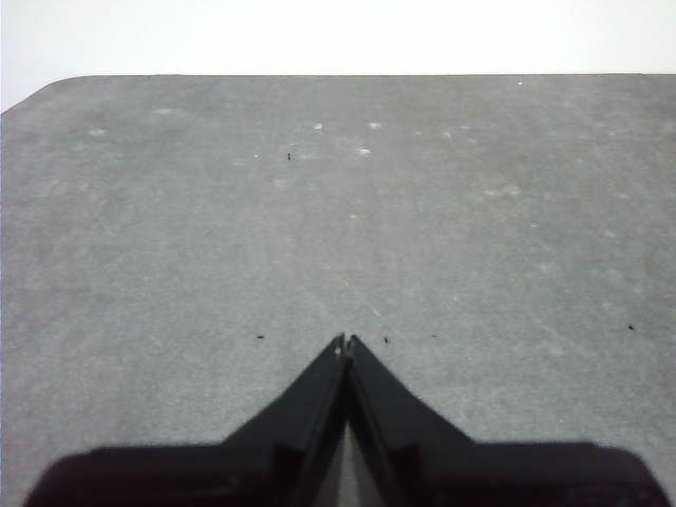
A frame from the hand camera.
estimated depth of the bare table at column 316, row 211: 15.6 in.
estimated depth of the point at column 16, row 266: 13.2 in.
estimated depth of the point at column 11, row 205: 15.8 in.
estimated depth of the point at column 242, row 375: 10.2 in.
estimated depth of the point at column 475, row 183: 17.3 in.
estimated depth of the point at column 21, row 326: 11.3 in.
